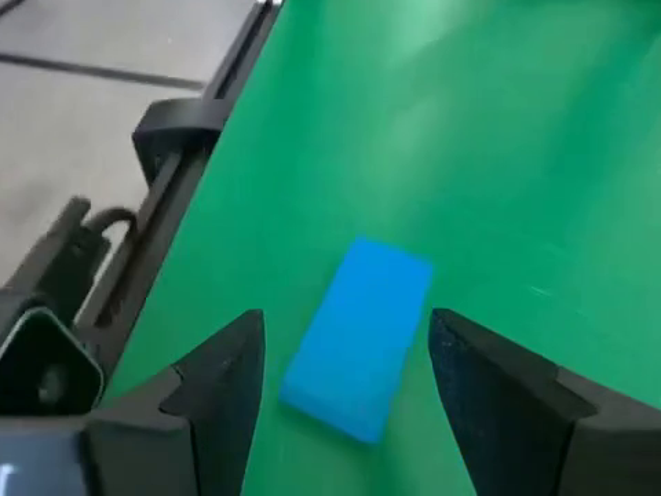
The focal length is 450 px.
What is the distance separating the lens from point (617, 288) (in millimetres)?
176

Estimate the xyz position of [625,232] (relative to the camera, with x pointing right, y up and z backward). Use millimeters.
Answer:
(126, 7, -197)

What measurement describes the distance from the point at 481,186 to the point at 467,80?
96 millimetres

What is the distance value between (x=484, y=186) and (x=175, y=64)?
5.930ft

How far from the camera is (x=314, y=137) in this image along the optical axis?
21.6cm

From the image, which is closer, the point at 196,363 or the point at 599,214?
the point at 196,363

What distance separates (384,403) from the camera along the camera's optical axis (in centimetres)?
12.1

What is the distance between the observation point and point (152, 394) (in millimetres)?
62

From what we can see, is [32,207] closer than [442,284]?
No

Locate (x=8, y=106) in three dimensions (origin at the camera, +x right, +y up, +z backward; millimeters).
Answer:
(-1115, 490, -1462)

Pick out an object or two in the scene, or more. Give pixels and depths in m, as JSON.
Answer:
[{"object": "bar", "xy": [358, 338], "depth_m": 0.132}]

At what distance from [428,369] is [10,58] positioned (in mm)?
2144

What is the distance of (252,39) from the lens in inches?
11.37

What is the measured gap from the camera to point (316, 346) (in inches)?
5.08

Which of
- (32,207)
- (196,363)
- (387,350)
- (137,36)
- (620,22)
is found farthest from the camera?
(137,36)

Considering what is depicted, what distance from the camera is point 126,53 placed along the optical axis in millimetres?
1753

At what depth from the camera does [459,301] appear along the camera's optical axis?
0.163m

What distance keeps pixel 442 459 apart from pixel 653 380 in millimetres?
80
